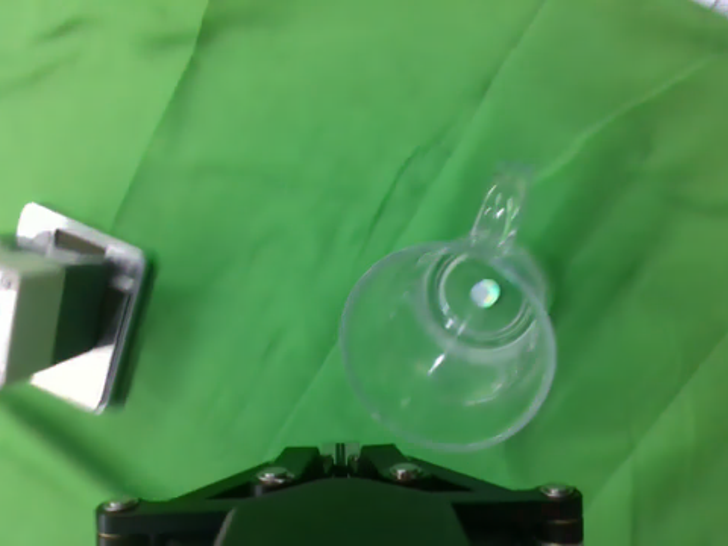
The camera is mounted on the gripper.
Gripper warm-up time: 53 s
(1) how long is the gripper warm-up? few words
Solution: 53 seconds
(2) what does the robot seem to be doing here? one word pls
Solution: Grasping
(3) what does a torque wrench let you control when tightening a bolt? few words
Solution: The tightening torque applied
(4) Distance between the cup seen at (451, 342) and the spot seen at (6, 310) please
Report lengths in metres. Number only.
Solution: 0.264
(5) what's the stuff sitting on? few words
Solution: A wrinkled green cloth
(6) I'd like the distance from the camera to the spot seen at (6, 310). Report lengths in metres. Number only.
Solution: 0.402
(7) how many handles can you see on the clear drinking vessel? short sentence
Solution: There is one handle.
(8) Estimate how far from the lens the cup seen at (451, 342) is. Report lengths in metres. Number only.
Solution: 0.416
